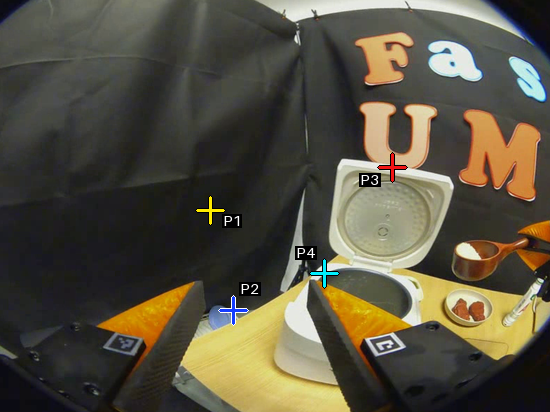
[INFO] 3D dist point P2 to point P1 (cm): 89.2
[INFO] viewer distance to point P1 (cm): 75.6
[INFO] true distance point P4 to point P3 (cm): 28.6
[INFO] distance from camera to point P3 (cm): 38.6
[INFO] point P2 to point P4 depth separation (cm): 79.8
